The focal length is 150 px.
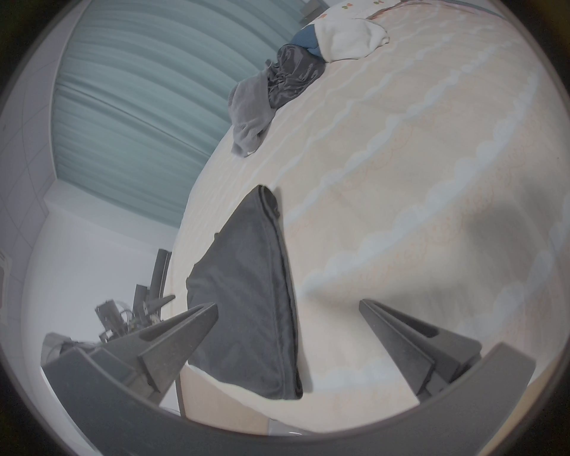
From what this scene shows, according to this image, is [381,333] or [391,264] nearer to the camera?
[381,333]

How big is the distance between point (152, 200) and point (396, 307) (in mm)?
2678

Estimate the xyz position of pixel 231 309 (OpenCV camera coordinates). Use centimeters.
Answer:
(-6.7, 10.3, 17.6)

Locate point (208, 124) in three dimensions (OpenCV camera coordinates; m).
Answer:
(-0.727, -1.004, 1.214)

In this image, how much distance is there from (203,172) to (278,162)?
120.2cm

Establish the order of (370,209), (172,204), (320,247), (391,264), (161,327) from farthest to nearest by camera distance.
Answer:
(172,204)
(320,247)
(370,209)
(391,264)
(161,327)

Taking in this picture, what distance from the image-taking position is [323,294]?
113mm

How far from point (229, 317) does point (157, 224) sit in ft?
9.458

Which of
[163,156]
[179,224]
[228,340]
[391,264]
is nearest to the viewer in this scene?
[391,264]

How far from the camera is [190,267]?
0.449 metres

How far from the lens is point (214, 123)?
1.222 meters

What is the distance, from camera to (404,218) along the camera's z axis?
3.42 inches

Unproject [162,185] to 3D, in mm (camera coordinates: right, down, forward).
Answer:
(-1610, -561, 1656)

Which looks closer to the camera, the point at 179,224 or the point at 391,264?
the point at 391,264

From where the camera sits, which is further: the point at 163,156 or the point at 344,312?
the point at 163,156

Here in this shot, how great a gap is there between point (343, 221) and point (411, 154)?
0.255 feet

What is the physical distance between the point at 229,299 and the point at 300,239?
0.418ft

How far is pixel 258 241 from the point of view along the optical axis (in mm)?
176

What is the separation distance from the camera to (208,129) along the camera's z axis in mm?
1257

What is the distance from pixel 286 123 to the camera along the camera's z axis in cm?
26.6

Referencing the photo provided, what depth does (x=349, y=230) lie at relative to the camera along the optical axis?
0.115 meters

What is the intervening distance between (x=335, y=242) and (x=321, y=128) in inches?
6.20

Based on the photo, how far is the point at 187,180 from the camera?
168.0cm
